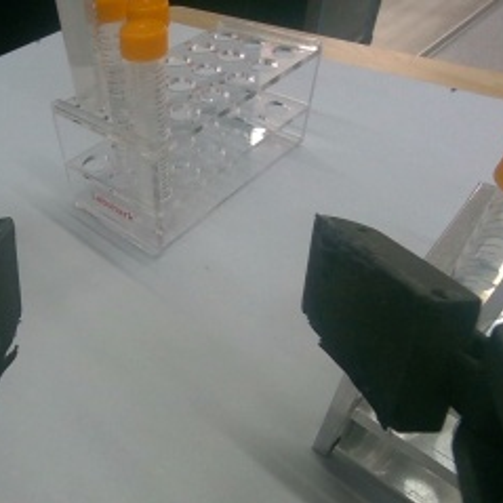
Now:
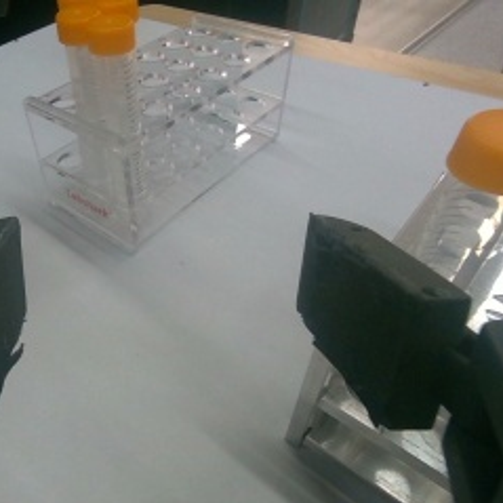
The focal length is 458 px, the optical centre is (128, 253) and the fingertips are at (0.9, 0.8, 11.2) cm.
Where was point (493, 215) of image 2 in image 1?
out of view
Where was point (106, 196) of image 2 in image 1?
[131, 200]
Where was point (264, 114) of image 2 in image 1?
[289, 119]
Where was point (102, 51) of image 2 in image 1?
[133, 56]
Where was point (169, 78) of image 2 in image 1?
[196, 83]
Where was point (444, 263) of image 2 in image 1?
[481, 275]
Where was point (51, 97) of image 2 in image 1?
[78, 100]
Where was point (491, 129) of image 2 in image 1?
out of view
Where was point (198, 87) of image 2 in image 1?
[226, 92]
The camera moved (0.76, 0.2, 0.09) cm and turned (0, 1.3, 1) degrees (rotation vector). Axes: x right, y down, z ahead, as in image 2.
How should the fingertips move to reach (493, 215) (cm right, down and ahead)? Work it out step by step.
Match in image 1: out of view, so can't triangulate
Depth ≈ 10.9 cm
Right of the camera = (x − centre x) × depth / focal length = (493 − 128) × 10.9 / 458 = 8.7 cm
Down from the camera = (y − centre y) × depth / focal length = (215 − 253) × 10.9 / 458 = -0.9 cm
From the fingertips = (right, down, depth) − fingertips = (8.7, -0.9, 10.9) − (0.9, 0.8, 11.2) = (7.8, -1.7, -0.3) cm
Would closing now pinch that exact spot? no
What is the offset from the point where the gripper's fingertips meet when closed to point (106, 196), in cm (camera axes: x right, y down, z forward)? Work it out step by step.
Match in image 1: (131, 200)
Lens distortion: small
With the camera's turn undone = (131, 200) rotated by (0, -1.3, -1) degrees = (120, 200)
Parallax in x = 120 − 106 = 14 px
Pixels from centre = 120 − 128 = -8 px
Depth = (focal length × move right − pixels from centre × move ahead) / parallax = (458 × 0.76 − (-8) × 0.09) / 14 = (348.08 − (-0.72)) / 14 = 348.8 / 14 = 24.9 cm
Right of the camera = (x − centre x) × depth / focal length = (106 − 128) × 24.9 / 458 = -1.2 cm
Down from the camera = (y − centre y) × depth / focal length = (196 − 253) × 24.9 / 458 = -3.1 cm
From the fingertips = (right, down, depth) − fingertips = (-1.2, -3.1, 24.9) − (0.9, 0.8, 11.2) = (-2.1, -3.9, 13.7) cm
Would closing now pinch that exact spot? no
